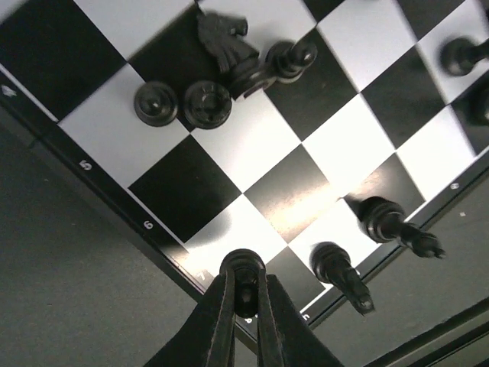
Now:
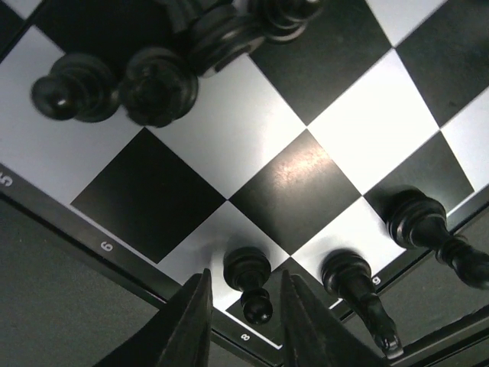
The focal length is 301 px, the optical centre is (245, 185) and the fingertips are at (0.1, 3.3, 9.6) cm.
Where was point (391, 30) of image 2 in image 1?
[358, 81]
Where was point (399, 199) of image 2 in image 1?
[370, 203]
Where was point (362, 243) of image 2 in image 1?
[343, 238]
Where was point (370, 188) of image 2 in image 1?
[347, 192]
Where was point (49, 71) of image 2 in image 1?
[135, 91]
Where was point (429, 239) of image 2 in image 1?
[391, 229]
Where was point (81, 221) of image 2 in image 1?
[133, 202]
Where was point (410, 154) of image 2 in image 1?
[375, 168]
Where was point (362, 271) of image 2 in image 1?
[343, 257]
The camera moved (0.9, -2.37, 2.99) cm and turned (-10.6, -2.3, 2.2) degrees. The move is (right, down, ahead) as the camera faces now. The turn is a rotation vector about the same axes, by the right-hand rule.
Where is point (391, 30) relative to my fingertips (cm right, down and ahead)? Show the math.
In image 1: (358, 81)
Lens distortion: small
Corrected for the turn = (358, 81) rotated by (10.6, 2.3, -2.2) degrees = (377, 6)
Disparity in y = 6 - 30 = -24 px
Pixels from centre = 6 - 185 = -179 px
Depth = (focal length × move down - pixels from centre × move ahead) / disparity = (301 × (-2.37) - (-179) × 2.99) / (-24) = (-713.37 - (-535.21)) / (-24) = -178.16 / (-24) = 7.4 cm
Right of the camera = (x - centre x) × depth / focal length = (391 - 245) × 7.4 / 301 = 3.6 cm
Down from the camera = (y - centre y) × depth / focal length = (30 - 185) × 7.4 / 301 = -3.8 cm
From the fingertips = (right, down, depth) - fingertips = (3.6, -3.8, 7.4) - (0.1, 3.3, 9.6) = (3.5, -7.1, -2.2) cm
Would closing now pinch that exact spot? no
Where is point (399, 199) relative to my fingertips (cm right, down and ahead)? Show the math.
In image 1: (370, 203)
Lens distortion: small
Corrected for the turn = (370, 203) rotated by (10.6, 2.3, -2.2) degrees = (385, 142)
Disparity in y = 142 - 199 = -57 px
Pixels from centre = 142 - 185 = -43 px
Depth = (focal length × move down - pixels from centre × move ahead) / disparity = (301 × (-2.37) - (-43) × 2.99) / (-57) = (-713.37 - (-128.57)) / (-57) = -584.8 / (-57) = 10.3 cm
Right of the camera = (x - centre x) × depth / focal length = (399 - 245) × 10.3 / 301 = 5.3 cm
Down from the camera = (y - centre y) × depth / focal length = (199 - 185) × 10.3 / 301 = 0.5 cm
From the fingertips = (right, down, depth) - fingertips = (5.3, 0.5, 10.3) - (0.1, 3.3, 9.6) = (5.2, -2.8, 0.7) cm
Would closing now pinch that exact spot? no
